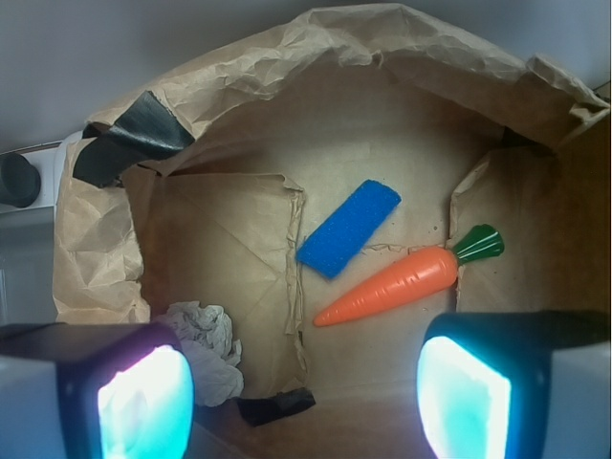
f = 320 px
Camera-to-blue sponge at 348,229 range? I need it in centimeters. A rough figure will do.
19 centimetres.
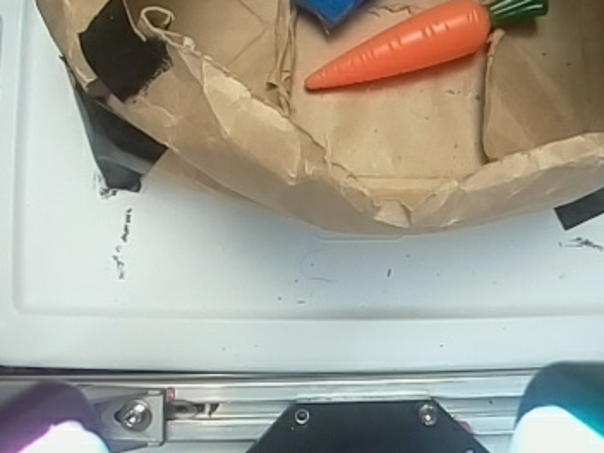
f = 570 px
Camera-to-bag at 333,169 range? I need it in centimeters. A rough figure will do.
16 centimetres.
